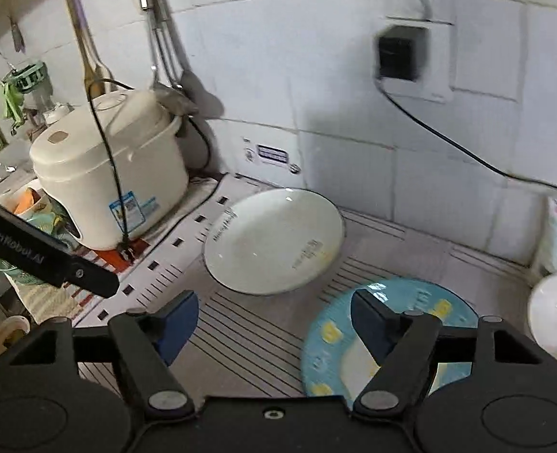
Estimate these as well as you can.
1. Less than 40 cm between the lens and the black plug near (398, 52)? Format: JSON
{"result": true}
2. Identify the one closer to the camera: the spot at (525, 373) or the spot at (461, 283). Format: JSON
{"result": "spot at (525, 373)"}
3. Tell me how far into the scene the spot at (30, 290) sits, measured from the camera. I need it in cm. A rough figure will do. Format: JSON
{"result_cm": 54}
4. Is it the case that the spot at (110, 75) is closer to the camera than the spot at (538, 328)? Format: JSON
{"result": false}
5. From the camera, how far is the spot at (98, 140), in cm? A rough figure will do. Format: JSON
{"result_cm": 46}
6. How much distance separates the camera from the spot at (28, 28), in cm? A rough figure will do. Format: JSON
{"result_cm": 80}
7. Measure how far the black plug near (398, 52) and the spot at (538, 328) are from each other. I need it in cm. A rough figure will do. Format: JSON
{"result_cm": 33}
